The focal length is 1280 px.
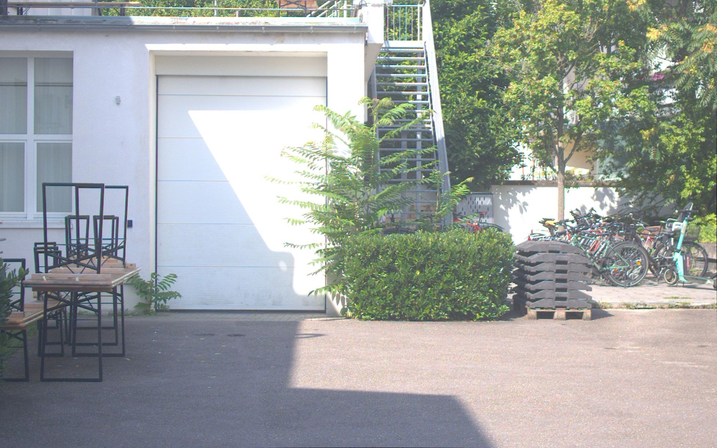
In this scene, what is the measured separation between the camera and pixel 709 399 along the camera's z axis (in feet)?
32.6

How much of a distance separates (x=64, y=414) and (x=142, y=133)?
30.5ft

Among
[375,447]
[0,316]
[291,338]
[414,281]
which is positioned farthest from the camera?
[414,281]

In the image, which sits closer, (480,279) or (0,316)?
(0,316)

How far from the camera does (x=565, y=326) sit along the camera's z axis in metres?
15.6

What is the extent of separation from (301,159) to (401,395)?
8667 mm

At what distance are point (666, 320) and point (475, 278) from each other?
2.73 m

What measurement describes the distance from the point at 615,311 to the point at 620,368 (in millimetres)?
6026

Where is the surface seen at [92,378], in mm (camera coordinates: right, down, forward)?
(-2146, 1285, 10427)

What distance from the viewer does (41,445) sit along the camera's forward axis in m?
7.55

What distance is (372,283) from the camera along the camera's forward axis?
1572 cm

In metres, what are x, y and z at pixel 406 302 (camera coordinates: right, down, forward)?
(0.62, 1.01, 15.64)

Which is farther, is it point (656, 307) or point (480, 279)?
point (656, 307)

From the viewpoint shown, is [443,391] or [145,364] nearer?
[443,391]

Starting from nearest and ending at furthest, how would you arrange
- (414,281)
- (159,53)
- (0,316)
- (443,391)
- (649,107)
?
(0,316) < (443,391) < (414,281) < (159,53) < (649,107)

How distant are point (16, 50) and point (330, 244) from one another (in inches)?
201

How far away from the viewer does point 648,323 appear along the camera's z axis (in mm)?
16016

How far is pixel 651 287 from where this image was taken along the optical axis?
20608 millimetres

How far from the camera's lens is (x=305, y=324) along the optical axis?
15.1 meters

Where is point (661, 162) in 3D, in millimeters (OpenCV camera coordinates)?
(6296, -1155, 26342)

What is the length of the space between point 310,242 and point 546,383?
819cm

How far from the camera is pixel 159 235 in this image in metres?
17.6

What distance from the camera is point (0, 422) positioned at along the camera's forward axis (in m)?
8.35
